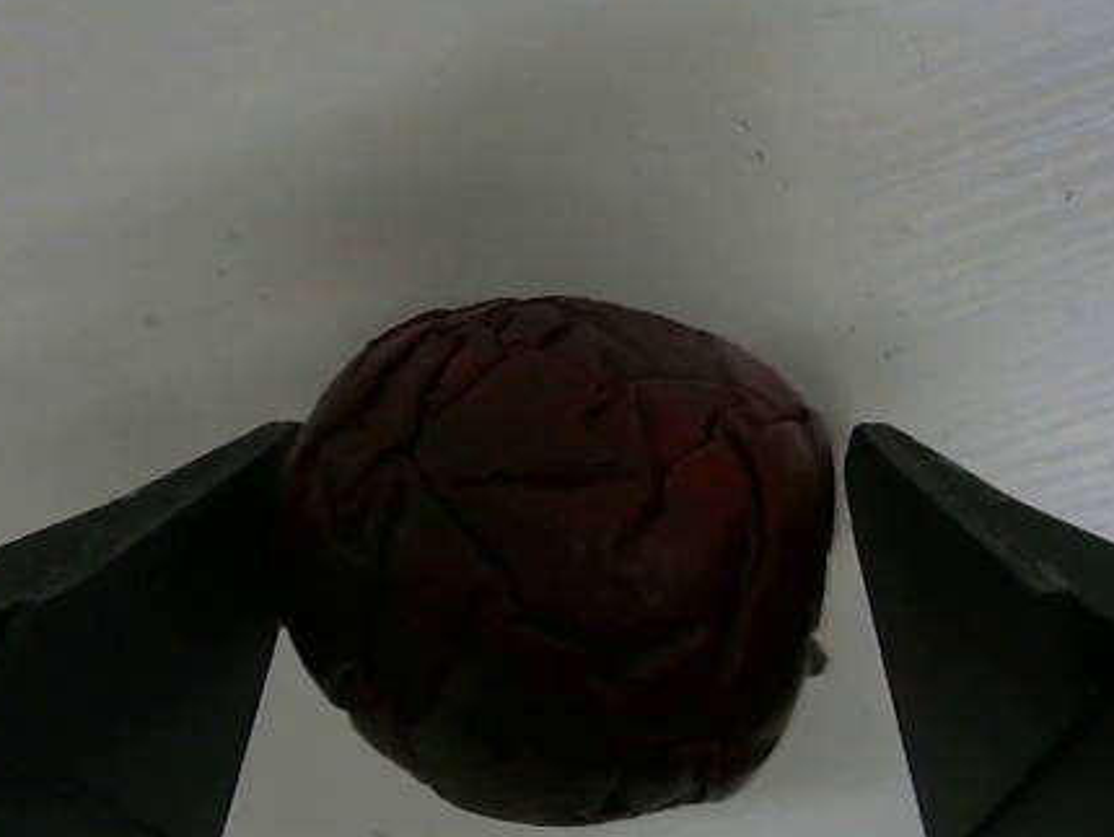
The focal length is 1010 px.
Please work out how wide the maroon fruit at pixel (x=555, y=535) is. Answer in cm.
6.4cm
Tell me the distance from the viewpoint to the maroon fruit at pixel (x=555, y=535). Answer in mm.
108mm
